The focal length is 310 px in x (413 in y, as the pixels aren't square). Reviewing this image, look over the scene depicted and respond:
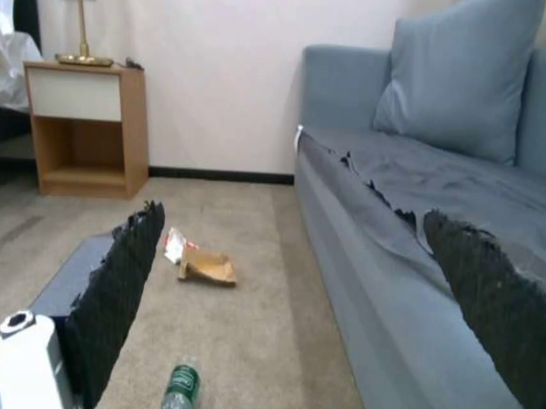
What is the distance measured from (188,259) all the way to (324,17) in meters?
1.224

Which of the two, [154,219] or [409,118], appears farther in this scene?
[409,118]

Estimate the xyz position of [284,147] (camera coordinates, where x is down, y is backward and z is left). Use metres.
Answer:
(-0.241, -1.773, -0.061)

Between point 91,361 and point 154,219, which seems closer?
point 91,361

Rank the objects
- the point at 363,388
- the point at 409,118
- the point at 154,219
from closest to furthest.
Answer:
the point at 154,219 → the point at 363,388 → the point at 409,118

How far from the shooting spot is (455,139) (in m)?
1.136

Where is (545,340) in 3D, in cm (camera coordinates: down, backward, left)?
(2.4, -7.4, -6.4)

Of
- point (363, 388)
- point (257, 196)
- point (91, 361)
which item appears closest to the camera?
point (91, 361)

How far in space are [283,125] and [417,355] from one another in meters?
1.427

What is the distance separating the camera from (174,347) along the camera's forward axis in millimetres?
731

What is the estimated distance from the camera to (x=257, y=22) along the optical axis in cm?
162.4

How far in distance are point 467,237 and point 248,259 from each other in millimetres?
1020

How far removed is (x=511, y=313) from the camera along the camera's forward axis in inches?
3.26

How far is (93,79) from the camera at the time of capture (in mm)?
1302

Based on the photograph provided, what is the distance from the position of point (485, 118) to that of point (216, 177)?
1.266 metres

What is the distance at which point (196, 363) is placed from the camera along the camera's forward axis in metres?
0.698

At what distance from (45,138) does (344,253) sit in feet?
4.640

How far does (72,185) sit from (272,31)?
112.9 cm

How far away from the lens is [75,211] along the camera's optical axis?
50.63 inches

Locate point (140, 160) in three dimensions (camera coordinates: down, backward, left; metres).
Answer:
(-0.170, -1.585, 0.685)

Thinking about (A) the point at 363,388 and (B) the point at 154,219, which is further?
(A) the point at 363,388

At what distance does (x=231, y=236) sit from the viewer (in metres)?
1.235

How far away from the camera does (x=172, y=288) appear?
0.917 metres
